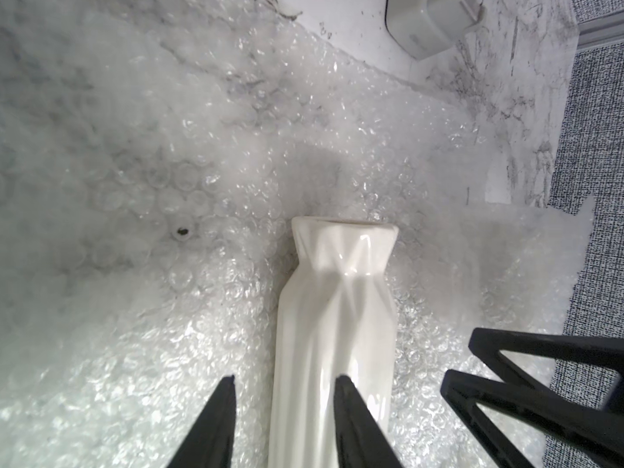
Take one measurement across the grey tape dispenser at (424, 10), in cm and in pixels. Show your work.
Actual size ~ 5.9 cm
Edge pixels: (386, 10), (485, 10)
Size in the image = 485 - 386 = 99 px
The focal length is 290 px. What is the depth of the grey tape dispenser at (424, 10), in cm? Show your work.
Distance = focal length * actual size / size in the image = 290 * 5.9 / 99 = 17.3 cm
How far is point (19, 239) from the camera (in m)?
0.09
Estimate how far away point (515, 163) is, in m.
0.38
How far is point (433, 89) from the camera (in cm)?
23.2
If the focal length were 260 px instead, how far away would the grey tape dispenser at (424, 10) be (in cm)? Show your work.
Distance = focal length * actual size / size in the image = 260 * 5.9 / 99 = 15.5 cm
